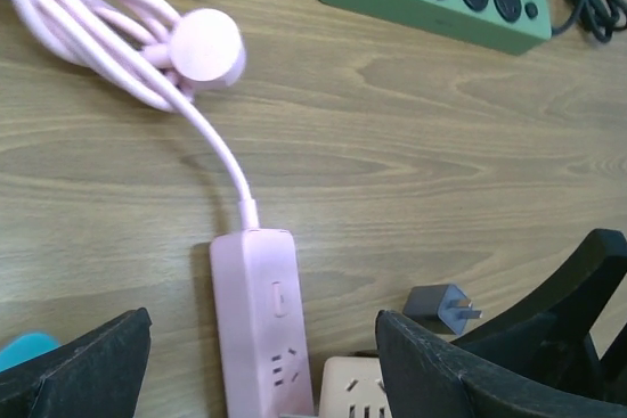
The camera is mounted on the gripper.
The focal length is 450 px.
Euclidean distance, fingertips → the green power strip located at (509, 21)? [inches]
14.7

